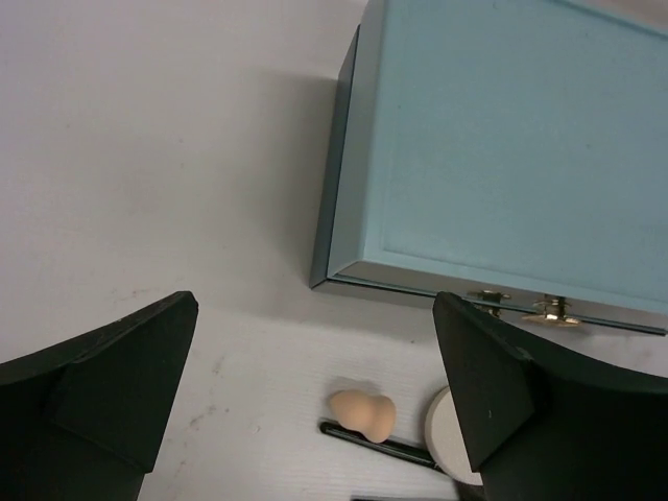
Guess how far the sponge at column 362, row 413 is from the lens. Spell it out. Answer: thirty-four centimetres
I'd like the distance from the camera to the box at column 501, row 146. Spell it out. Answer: twenty-seven centimetres
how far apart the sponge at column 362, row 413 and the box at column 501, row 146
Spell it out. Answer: twenty-four centimetres
